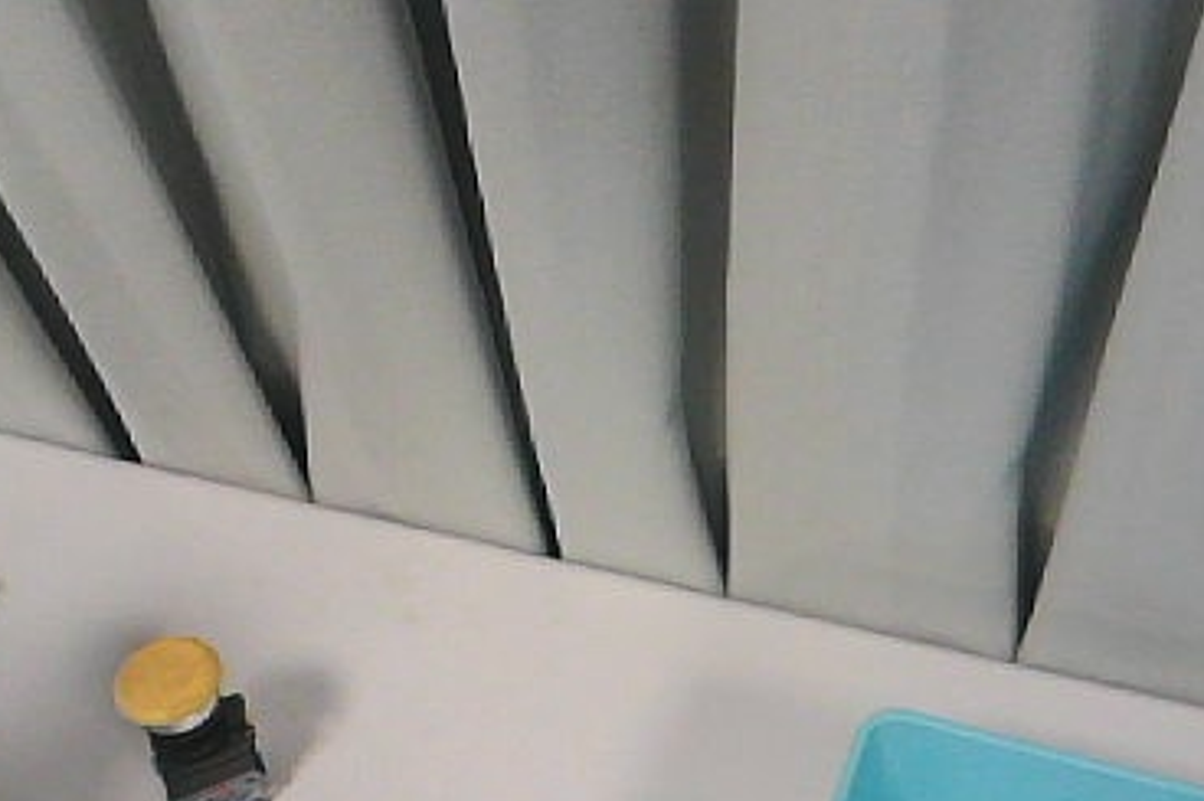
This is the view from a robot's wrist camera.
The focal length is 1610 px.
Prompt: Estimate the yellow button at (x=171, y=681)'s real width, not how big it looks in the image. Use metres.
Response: Just about 0.038 m.

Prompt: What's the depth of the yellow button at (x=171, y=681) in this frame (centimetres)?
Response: About 58.2 cm.

